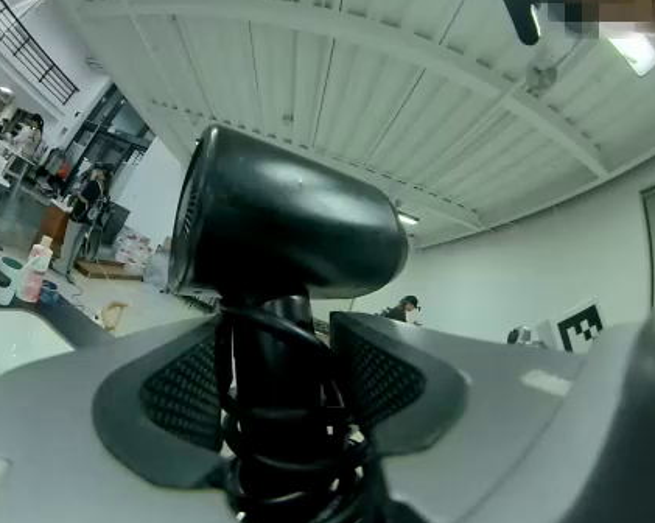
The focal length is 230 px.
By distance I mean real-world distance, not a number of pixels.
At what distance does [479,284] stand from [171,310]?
16.657 feet

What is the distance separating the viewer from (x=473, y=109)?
1.651 meters

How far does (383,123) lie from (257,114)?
154.5cm

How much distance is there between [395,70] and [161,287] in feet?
15.830

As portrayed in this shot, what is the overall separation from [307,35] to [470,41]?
120.5 centimetres

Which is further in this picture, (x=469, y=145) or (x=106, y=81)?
(x=106, y=81)

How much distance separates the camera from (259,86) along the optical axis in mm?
1925

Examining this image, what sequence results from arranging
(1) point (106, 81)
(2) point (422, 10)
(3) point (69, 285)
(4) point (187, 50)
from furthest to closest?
(1) point (106, 81) → (3) point (69, 285) → (4) point (187, 50) → (2) point (422, 10)

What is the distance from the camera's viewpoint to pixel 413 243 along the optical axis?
5.533 metres

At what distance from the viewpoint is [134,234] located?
3582 mm

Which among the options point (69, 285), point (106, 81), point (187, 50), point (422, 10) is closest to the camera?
point (422, 10)

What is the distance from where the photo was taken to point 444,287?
461.5cm

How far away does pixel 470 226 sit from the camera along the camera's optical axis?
11.222 ft

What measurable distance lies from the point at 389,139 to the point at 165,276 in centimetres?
434.4

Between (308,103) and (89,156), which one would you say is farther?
(89,156)

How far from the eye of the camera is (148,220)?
406.7cm

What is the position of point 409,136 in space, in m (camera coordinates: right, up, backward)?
(0.909, 1.254, -2.209)

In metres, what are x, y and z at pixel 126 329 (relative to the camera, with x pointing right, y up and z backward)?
(-2.074, -0.858, -2.013)

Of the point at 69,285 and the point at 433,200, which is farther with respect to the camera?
the point at 433,200

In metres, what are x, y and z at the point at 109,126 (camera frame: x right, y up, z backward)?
(-5.974, 3.442, -4.033)

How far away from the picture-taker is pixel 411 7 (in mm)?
931

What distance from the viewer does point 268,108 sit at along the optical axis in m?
2.267

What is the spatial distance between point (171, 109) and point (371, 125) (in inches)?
118.92
